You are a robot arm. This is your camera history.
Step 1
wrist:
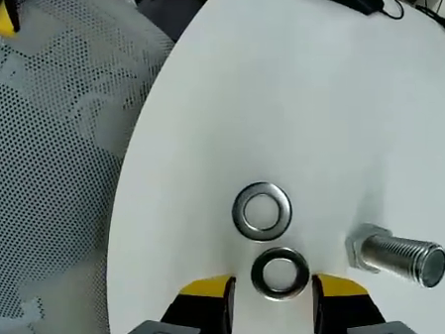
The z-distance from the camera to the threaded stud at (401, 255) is 60 mm.
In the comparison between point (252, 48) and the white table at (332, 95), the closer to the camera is the white table at (332, 95).
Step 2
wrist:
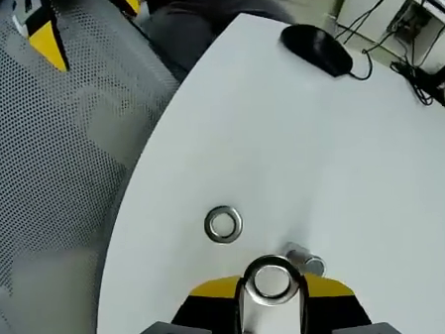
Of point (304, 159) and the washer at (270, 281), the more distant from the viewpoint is point (304, 159).
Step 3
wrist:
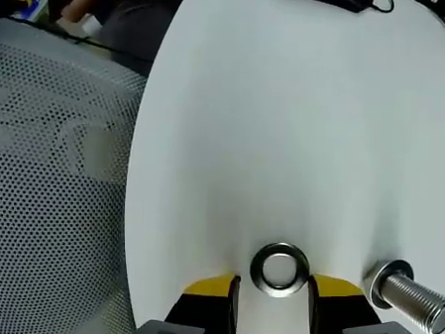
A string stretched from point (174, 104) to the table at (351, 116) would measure 130 mm.
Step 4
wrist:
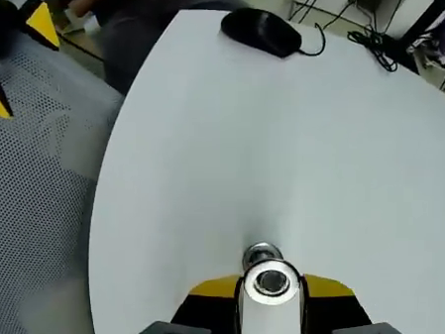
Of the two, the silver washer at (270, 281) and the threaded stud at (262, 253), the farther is the threaded stud.
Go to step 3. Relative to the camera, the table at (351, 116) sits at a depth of 122 mm.
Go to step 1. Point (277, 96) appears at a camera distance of 143 mm.
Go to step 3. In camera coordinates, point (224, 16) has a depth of 160 mm.
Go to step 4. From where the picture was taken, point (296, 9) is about 1336 mm away.
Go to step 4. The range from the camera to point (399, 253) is 165 mm.
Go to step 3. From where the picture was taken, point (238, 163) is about 135 mm away.
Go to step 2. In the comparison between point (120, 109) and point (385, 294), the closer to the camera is point (385, 294).
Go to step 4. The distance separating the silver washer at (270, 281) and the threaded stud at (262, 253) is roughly 51 mm.
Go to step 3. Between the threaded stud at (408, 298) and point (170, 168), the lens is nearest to the threaded stud at (408, 298).
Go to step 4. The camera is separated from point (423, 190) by 181 mm.
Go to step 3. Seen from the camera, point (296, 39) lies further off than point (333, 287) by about 63 mm.
